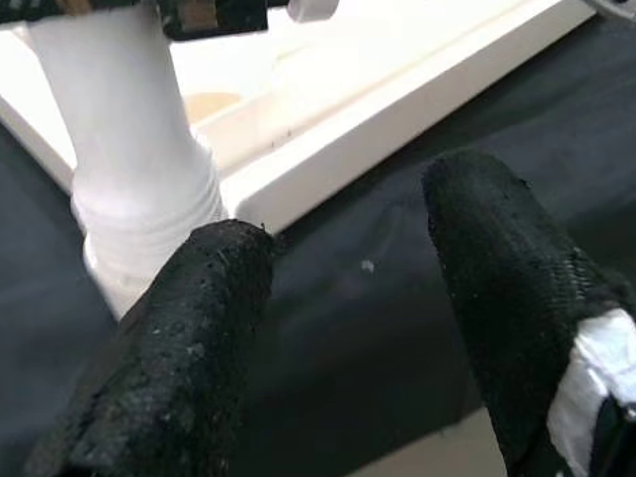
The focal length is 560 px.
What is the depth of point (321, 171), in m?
0.238
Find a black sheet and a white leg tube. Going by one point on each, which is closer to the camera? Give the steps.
Black sheet: at (624, 122), depth ≈ 28.2 cm
White leg tube: at (144, 177), depth ≈ 16.0 cm
Depths: 16.0 < 28.2
Closer: white leg tube
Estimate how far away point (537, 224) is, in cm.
7.5
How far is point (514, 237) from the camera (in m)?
0.074
